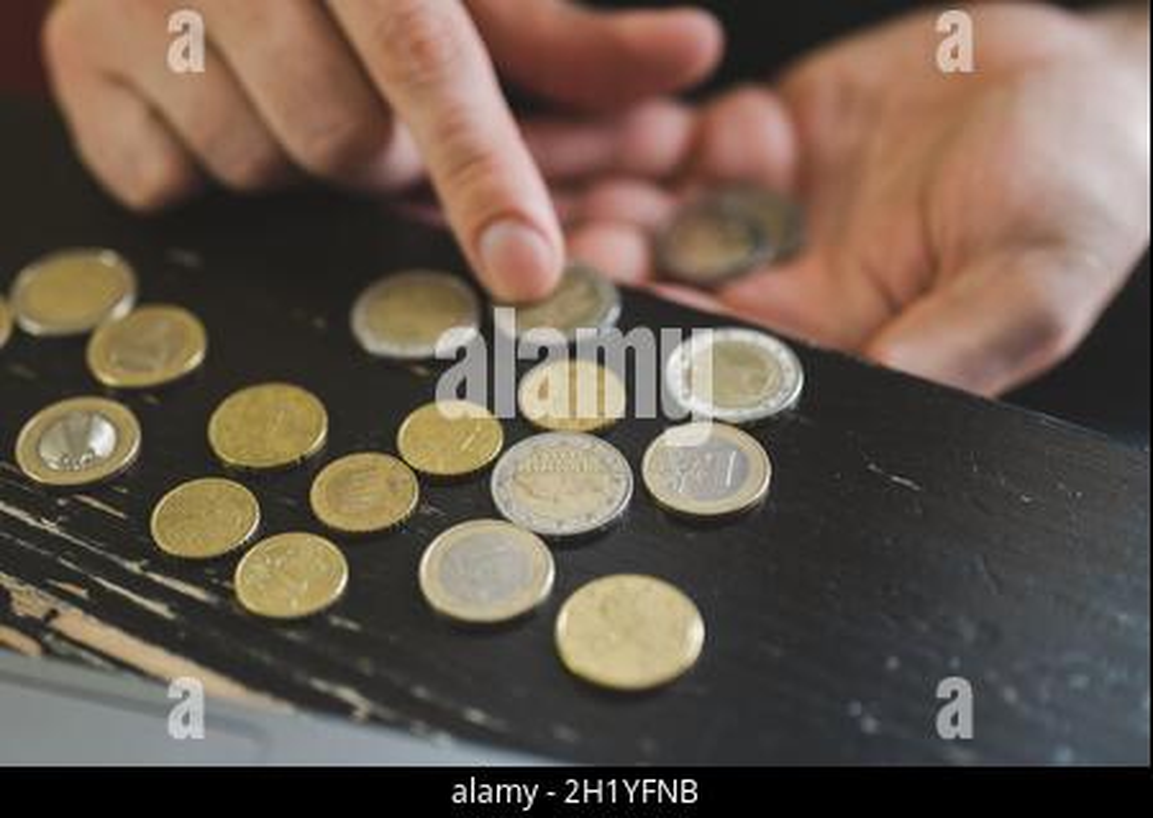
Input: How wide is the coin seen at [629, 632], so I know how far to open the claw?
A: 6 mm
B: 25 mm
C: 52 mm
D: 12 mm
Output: B
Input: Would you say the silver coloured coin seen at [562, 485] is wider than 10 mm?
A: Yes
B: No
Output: A
